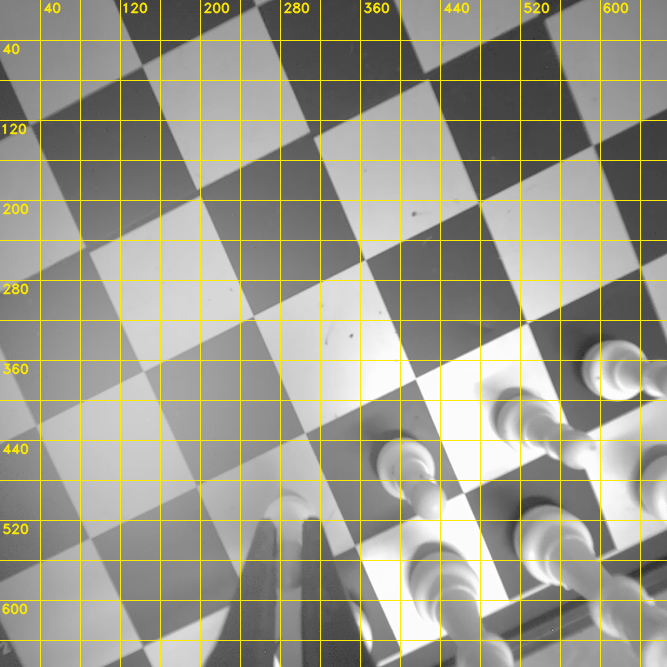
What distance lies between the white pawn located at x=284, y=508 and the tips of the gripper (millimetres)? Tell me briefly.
That's about 9 mm.
